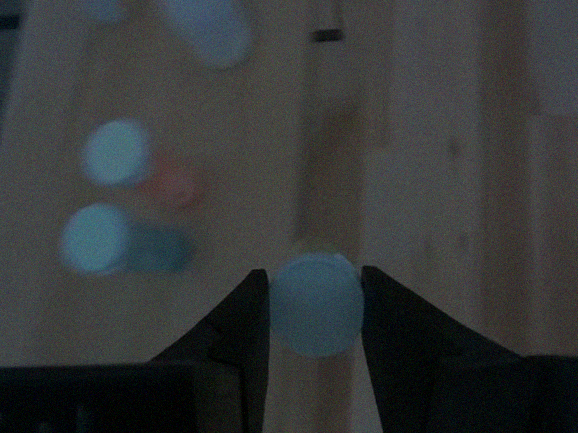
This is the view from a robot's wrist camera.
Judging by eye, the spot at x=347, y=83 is 36.0 cm from the camera.
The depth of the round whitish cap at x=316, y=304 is 9.9 cm.
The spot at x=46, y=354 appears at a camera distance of 20.5 cm.
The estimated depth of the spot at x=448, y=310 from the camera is 30.9 cm.
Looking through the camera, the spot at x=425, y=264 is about 31.8 cm away.
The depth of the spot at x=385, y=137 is 34.4 cm.
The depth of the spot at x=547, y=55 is 33.0 cm.
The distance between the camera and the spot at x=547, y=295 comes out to 29.8 cm.
